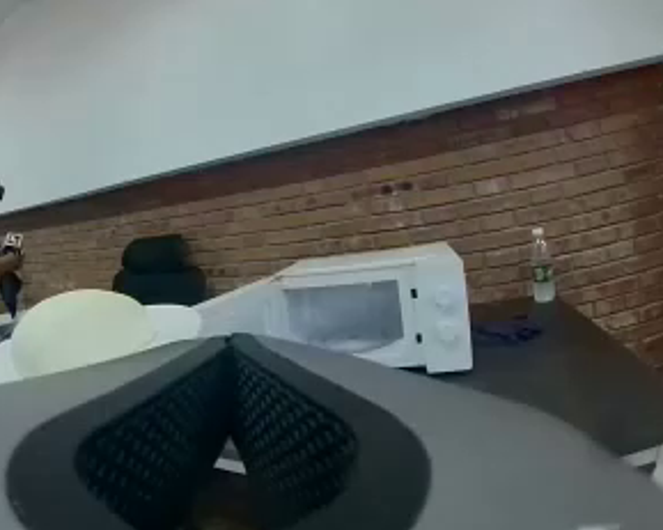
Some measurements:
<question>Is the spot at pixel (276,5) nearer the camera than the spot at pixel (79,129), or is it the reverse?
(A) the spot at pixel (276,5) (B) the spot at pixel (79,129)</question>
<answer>A</answer>
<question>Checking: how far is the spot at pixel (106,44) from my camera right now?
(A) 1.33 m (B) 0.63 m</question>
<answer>A</answer>
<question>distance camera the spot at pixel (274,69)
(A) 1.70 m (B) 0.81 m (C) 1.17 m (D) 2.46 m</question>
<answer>C</answer>
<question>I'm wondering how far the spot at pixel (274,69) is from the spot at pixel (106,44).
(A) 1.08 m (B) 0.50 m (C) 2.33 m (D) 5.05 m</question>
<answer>A</answer>
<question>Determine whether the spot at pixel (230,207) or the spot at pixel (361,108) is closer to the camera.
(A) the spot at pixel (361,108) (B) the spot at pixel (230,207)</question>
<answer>A</answer>
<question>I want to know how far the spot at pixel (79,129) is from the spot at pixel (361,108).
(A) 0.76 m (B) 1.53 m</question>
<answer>B</answer>
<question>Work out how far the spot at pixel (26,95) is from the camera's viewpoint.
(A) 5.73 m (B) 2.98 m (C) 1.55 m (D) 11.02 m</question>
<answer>C</answer>
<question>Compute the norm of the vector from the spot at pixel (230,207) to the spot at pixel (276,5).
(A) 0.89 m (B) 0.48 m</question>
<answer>A</answer>
